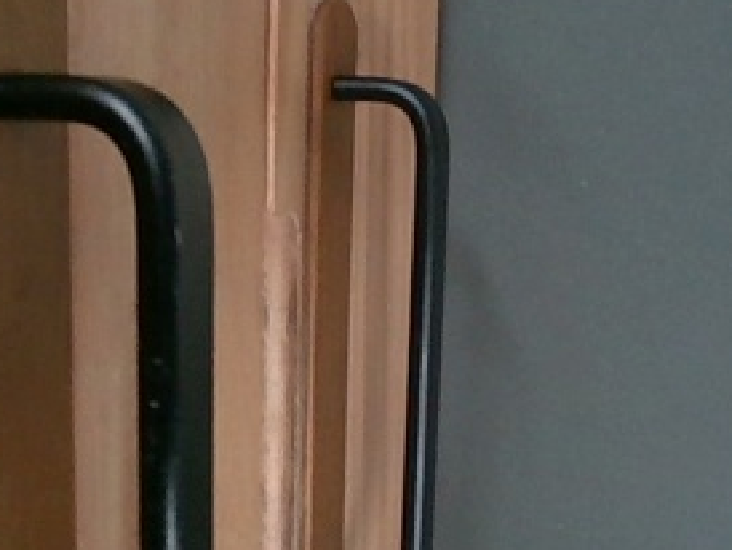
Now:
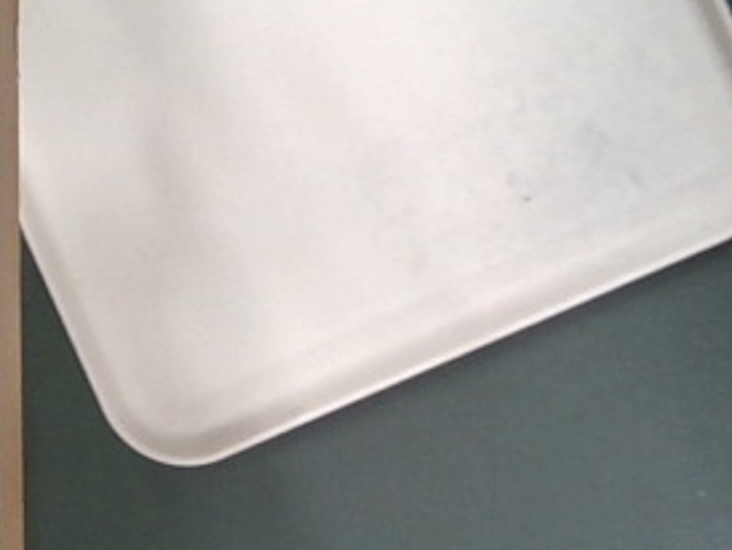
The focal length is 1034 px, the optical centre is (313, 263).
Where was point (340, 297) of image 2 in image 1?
out of view
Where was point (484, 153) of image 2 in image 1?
out of view
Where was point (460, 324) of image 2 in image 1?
out of view
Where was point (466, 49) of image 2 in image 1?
out of view
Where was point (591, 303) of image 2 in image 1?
out of view
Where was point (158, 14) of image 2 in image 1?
out of view
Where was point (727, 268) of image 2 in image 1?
out of view
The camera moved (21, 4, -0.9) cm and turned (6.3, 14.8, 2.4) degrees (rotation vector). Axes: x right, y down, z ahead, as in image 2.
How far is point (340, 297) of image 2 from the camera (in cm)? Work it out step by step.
In image 1: out of view, so can't triangulate
Depth by eye ≈ 39.5 cm
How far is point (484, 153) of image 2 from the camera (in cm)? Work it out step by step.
In image 1: out of view, so can't triangulate
Depth by eye ≈ 38.7 cm
